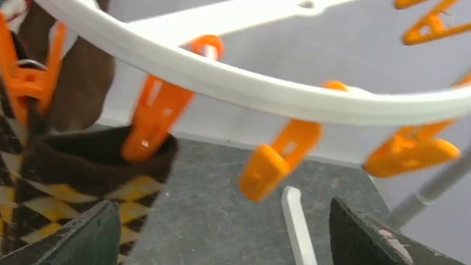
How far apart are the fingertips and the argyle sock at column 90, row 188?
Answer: 9.1 cm from the fingertips.
